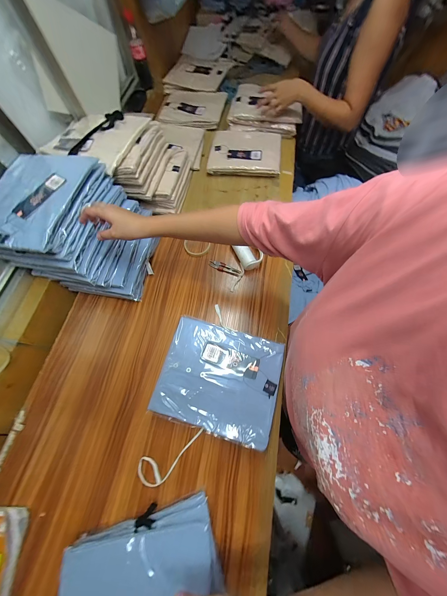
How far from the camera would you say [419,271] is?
167mm

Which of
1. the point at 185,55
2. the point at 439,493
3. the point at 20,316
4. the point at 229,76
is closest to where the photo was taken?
the point at 439,493

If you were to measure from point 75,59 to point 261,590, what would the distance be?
1365 mm

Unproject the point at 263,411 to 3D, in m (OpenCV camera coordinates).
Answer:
(0.084, 0.234, 0.410)

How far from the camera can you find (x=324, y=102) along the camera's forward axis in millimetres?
687

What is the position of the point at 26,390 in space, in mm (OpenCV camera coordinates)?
(-486, 229, 494)

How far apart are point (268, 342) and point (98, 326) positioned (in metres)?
0.471

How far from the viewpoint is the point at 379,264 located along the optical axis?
19.3 centimetres

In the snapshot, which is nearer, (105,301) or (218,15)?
(105,301)

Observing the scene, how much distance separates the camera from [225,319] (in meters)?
0.557

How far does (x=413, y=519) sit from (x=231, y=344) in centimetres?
34.6

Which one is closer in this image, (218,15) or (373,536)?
(373,536)

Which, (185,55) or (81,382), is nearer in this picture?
(81,382)

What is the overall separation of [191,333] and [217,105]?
993 millimetres

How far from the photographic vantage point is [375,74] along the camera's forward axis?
0.630m

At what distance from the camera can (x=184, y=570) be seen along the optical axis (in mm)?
332

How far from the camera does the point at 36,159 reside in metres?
0.473

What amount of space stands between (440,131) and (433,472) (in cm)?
151.6

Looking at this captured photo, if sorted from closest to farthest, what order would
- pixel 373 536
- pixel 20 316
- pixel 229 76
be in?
pixel 373 536 < pixel 20 316 < pixel 229 76

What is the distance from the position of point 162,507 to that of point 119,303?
483mm

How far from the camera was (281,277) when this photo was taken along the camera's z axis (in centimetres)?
57.6

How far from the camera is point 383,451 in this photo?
0.180 meters

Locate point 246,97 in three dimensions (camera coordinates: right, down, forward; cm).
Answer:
(9.2, -78.7, 79.3)
